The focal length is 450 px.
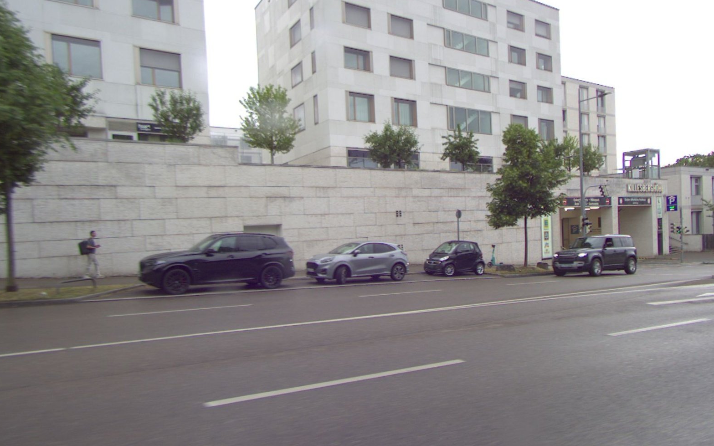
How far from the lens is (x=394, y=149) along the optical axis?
27.8 metres

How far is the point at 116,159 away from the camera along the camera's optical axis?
1887cm

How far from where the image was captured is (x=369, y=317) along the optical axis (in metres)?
8.21

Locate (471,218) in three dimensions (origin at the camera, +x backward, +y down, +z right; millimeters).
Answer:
(-30169, -255, 7680)

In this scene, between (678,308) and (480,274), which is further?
(480,274)

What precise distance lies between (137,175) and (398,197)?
1414 cm

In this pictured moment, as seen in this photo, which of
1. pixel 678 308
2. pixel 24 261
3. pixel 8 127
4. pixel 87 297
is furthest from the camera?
pixel 24 261

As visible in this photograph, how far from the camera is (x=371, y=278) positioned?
691 inches

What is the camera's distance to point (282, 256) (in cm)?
1502

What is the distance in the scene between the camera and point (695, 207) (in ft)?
161

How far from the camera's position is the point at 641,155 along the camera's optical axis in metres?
43.7

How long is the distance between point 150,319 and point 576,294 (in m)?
9.83

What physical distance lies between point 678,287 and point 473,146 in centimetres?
2572

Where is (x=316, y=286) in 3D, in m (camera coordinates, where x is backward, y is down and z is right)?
(-14.81, 2.02, -1.35)

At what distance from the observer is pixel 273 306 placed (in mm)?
10083

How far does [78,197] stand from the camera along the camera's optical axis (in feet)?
59.4

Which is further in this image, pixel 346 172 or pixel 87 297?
pixel 346 172

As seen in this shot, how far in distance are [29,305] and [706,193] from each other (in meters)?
61.4

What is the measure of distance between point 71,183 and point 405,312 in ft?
51.7

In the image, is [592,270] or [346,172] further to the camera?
[346,172]

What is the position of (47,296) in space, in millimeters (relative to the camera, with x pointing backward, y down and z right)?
(-11319, 1803, -7869)

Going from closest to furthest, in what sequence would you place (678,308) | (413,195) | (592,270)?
1. (678,308)
2. (592,270)
3. (413,195)

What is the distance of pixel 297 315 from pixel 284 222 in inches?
567
